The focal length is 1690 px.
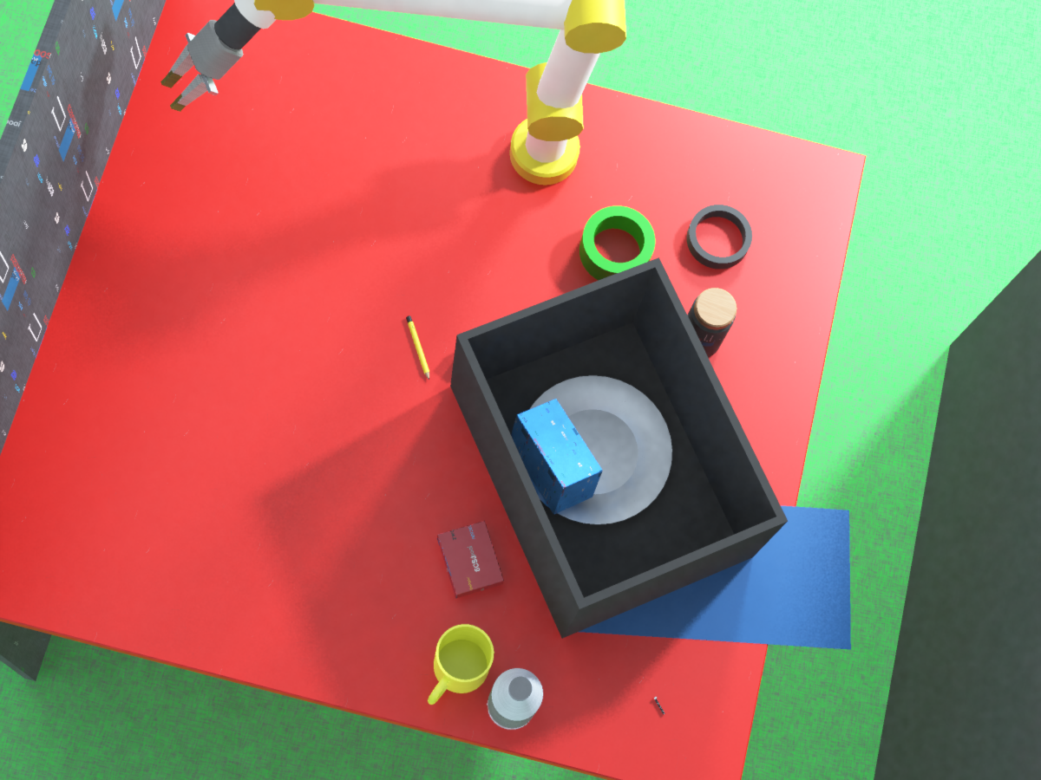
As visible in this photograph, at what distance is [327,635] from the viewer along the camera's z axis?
7.653 feet

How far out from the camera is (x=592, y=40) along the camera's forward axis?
217.4cm

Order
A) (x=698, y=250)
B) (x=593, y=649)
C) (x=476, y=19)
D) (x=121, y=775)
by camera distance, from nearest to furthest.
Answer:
(x=476, y=19) < (x=593, y=649) < (x=698, y=250) < (x=121, y=775)

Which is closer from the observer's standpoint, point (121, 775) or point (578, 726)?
point (578, 726)

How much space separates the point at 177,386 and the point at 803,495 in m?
1.25

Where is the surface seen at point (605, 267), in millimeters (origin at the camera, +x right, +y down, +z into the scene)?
(124, -180, 2484)

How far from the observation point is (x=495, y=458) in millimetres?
2322

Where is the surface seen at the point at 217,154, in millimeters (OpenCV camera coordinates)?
(-456, -354, 2544)

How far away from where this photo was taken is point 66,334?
243.8 centimetres

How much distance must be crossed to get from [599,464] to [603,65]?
3.970ft

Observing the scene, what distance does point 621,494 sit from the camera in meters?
2.42

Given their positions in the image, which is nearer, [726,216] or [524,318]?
[524,318]

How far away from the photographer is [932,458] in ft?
10.35

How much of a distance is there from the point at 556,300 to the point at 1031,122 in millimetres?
1558

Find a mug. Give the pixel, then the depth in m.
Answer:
(461, 660), 2.332 m

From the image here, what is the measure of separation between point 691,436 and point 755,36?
127.9 centimetres

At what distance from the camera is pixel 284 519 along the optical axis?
237.9 centimetres

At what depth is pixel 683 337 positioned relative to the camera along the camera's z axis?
7.551ft
